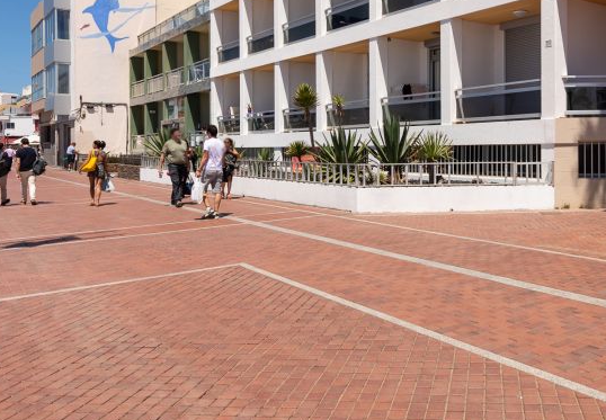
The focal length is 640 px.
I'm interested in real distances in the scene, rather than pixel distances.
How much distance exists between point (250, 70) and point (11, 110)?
223 ft

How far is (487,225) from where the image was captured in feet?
36.8

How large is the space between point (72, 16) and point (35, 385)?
42384mm

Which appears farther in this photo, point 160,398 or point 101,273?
point 101,273

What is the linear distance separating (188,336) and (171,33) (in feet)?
110

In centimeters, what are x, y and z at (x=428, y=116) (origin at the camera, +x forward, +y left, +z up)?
(1732, -354, 262)

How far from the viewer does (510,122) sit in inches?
555

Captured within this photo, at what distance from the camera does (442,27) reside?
1635 centimetres

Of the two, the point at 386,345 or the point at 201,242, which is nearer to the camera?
the point at 386,345

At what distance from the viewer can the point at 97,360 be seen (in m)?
5.19

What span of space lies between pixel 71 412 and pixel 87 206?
1444cm

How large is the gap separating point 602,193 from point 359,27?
399 inches

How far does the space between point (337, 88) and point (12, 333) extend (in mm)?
17718

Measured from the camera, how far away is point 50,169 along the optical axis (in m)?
46.9

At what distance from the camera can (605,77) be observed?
12663mm

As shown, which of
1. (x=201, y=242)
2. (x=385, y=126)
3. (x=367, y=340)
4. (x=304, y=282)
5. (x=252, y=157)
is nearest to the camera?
(x=367, y=340)

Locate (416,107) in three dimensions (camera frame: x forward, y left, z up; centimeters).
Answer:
(1772, -326, 293)

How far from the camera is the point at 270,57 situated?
2576 cm

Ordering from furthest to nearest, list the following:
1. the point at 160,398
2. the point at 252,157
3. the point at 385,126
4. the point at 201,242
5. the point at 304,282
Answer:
1. the point at 252,157
2. the point at 385,126
3. the point at 201,242
4. the point at 304,282
5. the point at 160,398

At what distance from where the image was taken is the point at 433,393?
4.03 meters

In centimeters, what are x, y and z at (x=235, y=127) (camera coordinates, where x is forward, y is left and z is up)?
(2968, 275, 378)

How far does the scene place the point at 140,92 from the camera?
1699 inches

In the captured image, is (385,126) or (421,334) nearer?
(421,334)
